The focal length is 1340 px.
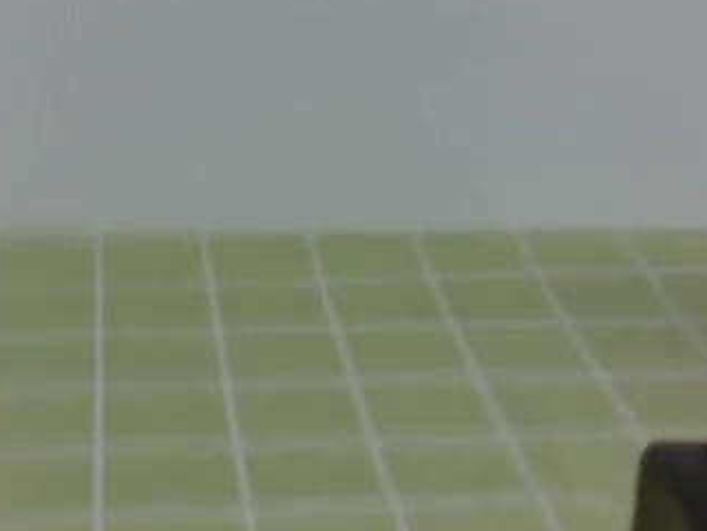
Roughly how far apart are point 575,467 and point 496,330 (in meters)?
0.08

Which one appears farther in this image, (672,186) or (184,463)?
(672,186)

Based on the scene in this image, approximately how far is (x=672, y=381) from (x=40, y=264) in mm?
248

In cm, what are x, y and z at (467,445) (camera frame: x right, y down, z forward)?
(3.8, 6.1, 46.5)

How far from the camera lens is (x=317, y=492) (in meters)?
0.44

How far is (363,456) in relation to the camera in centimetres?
45.4

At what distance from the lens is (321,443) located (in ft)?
1.50

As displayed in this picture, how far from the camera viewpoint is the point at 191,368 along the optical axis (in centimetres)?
48.7

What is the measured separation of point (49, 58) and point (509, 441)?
231 mm

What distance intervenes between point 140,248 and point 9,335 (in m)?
0.08

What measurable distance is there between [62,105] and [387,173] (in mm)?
141

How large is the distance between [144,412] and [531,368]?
0.476 ft

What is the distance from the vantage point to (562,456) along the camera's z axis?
46.4 cm

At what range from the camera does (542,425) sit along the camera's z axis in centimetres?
47.9

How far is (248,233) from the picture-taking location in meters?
0.58

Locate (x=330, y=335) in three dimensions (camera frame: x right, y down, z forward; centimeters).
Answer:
(-0.9, 2.7, 51.5)

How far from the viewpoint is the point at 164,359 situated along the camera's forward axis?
491mm

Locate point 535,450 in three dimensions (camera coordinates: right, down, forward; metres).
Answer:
(0.061, 0.062, 0.467)

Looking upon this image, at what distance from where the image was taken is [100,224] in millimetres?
564
